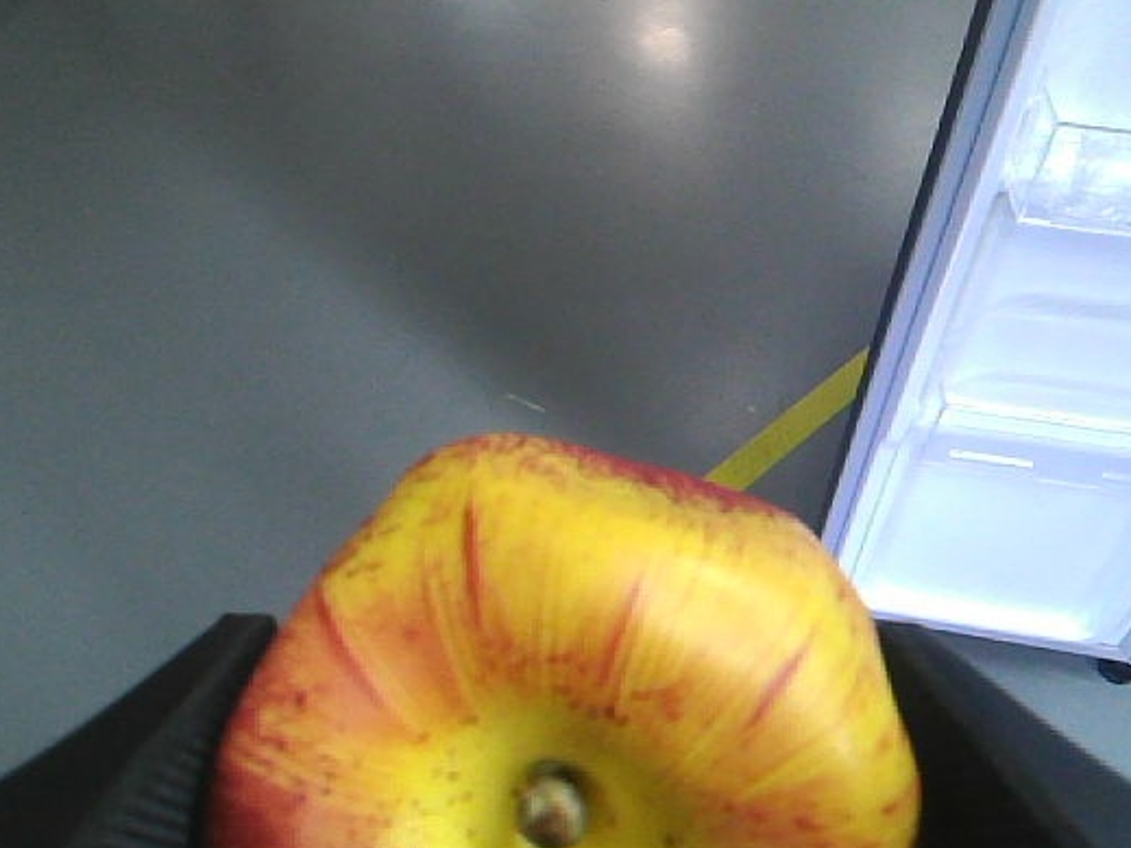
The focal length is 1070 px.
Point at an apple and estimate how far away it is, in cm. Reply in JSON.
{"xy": [556, 635], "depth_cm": 9.6}
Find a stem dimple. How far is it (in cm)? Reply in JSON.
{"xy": [552, 807], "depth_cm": 9.9}
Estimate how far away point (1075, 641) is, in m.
1.23
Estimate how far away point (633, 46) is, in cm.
238.6
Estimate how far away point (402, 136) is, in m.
2.11
